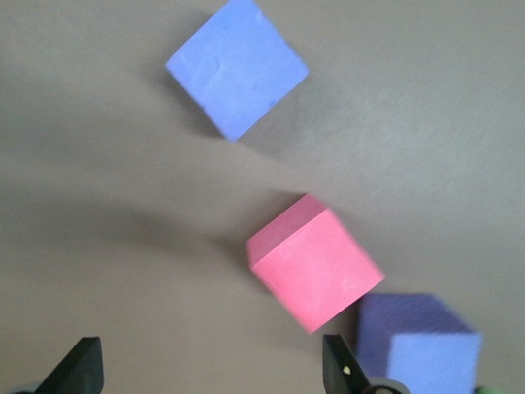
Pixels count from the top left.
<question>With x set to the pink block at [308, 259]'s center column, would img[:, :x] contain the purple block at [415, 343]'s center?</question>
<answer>No</answer>
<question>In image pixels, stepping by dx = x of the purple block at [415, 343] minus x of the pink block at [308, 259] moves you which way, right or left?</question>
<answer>Right</answer>
